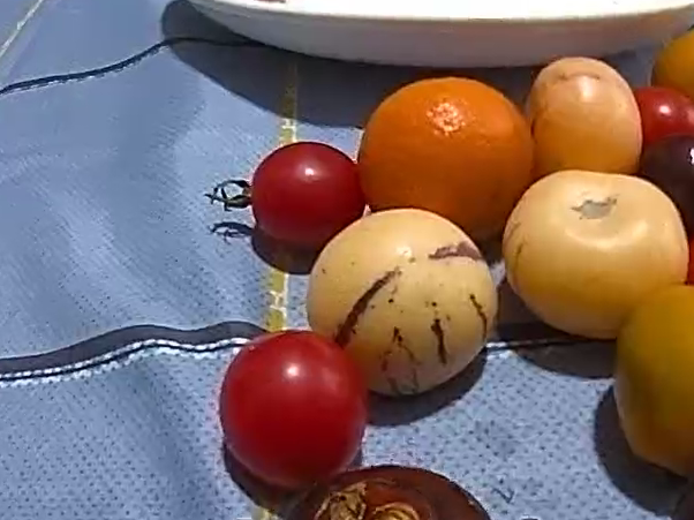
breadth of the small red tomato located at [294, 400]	28 mm
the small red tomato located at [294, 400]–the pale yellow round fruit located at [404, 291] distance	31 mm
